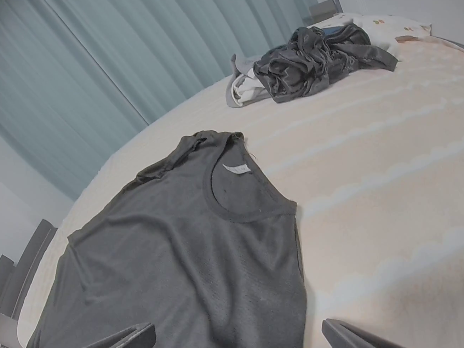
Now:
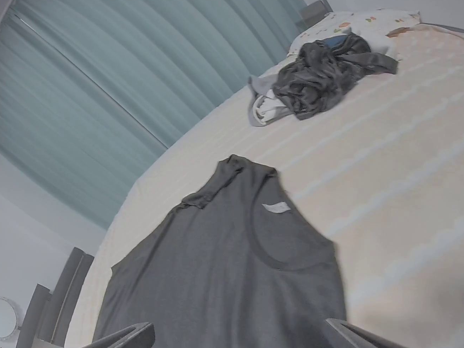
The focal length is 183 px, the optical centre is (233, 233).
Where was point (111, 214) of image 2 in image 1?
[84, 188]
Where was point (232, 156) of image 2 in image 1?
[200, 131]
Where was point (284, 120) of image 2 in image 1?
[261, 103]
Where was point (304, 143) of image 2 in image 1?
[275, 125]
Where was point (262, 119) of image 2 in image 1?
[238, 99]
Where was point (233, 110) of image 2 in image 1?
[217, 91]
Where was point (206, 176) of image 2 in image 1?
[170, 153]
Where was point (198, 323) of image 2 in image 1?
[122, 312]
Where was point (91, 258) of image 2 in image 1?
[55, 230]
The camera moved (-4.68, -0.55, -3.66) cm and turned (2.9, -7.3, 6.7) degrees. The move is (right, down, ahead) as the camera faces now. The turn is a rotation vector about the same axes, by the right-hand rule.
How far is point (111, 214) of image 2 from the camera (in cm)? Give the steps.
Same point in image 1: (84, 188)
Lens distortion: too large to triangulate
Depth by eye ≈ 217.4 cm
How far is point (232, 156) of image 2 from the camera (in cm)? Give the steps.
Same point in image 1: (200, 131)
Lens distortion: too large to triangulate
Depth by eye ≈ 41.1 cm
